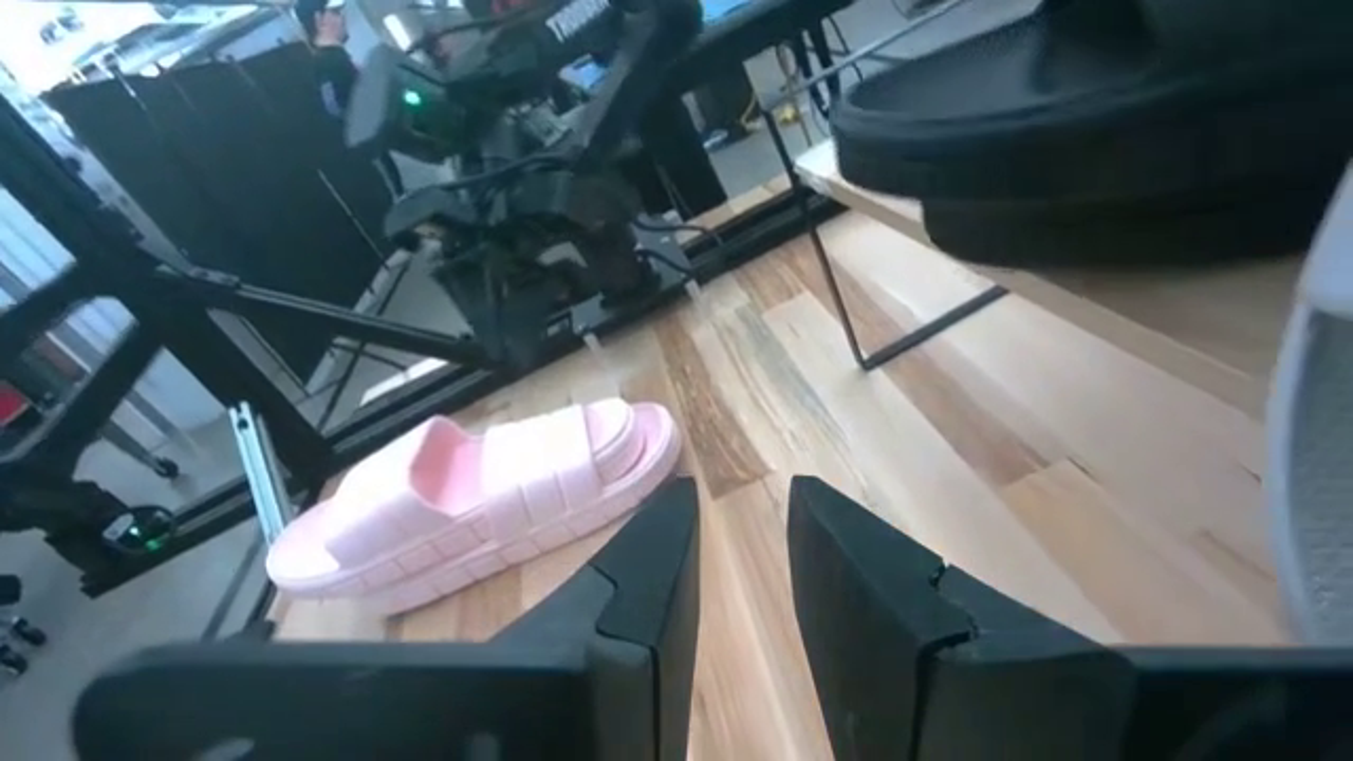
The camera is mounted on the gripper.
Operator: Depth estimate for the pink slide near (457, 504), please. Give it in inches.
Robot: 16.5
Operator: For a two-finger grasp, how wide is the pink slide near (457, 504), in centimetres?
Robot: 11.1
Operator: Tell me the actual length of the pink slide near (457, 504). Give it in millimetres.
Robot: 265
